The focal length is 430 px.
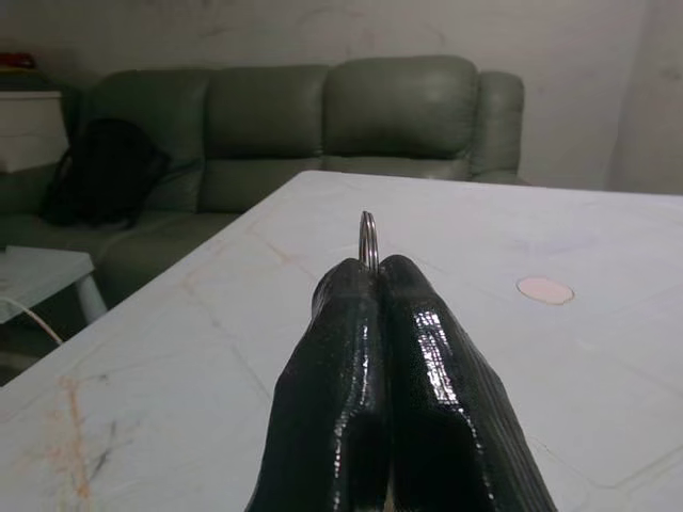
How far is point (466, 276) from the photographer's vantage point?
436mm

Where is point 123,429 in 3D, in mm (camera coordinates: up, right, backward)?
(-109, -133, -267)

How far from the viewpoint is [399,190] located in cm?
79.8

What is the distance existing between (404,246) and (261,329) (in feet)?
0.693

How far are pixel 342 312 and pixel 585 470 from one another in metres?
0.235

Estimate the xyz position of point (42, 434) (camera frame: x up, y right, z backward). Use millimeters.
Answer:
(-112, -181, -266)

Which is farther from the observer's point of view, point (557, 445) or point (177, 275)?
point (177, 275)

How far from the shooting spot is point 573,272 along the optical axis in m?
0.440

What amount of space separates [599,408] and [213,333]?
281 mm

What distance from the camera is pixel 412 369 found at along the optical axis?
0.064m

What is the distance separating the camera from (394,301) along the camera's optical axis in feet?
0.247

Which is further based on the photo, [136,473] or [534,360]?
[534,360]

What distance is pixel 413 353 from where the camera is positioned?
65 mm

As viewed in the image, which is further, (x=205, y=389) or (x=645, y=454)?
(x=205, y=389)

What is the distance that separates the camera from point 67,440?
0.261m

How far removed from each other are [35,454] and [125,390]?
0.058 metres

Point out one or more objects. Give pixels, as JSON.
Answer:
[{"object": "thin metal key ring", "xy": [368, 238]}]

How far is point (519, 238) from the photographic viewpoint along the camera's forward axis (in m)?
0.526
